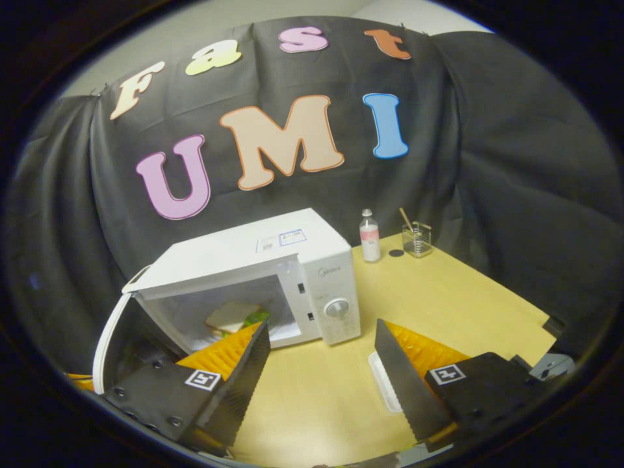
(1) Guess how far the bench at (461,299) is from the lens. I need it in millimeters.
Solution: 399 millimeters
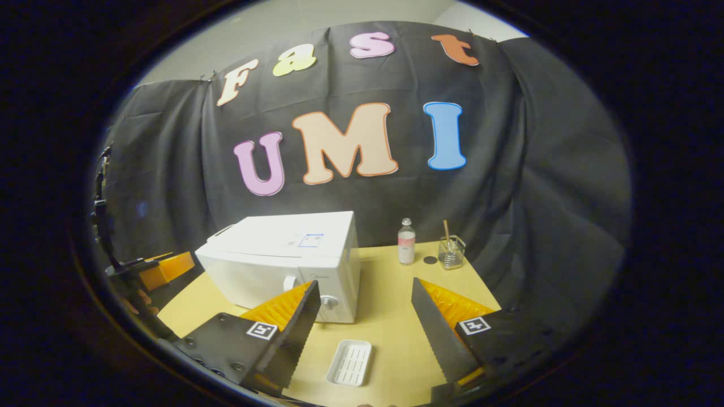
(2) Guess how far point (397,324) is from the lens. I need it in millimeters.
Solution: 368 millimeters
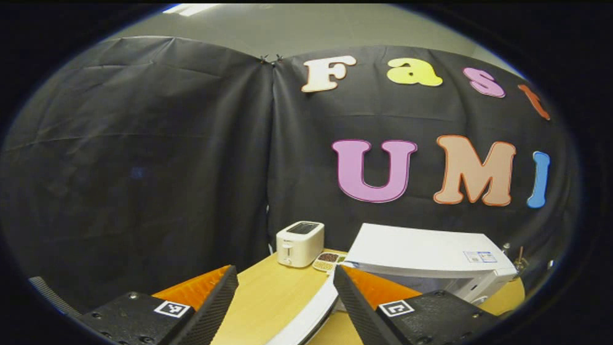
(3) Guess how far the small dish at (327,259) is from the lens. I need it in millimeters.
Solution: 686 millimeters
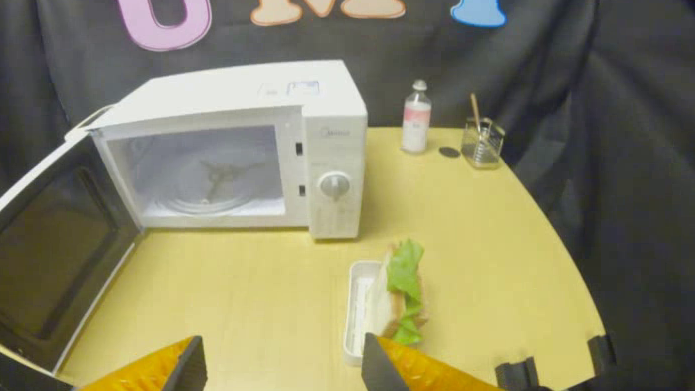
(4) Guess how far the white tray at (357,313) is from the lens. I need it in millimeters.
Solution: 400 millimeters
